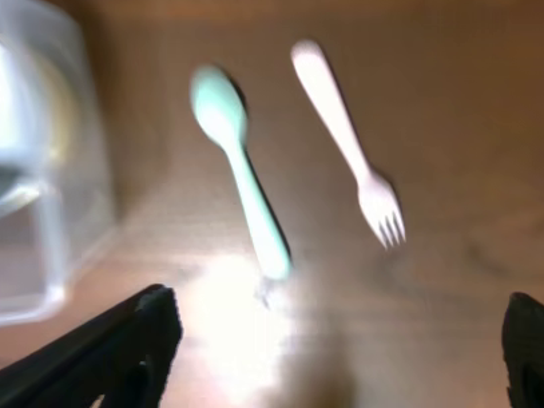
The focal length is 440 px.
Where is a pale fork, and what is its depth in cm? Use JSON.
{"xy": [378, 199], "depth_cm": 31.5}
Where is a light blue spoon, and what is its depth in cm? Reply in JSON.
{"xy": [218, 105], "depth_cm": 29.9}
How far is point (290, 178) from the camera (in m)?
0.319
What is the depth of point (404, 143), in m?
0.318
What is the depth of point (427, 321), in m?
0.348
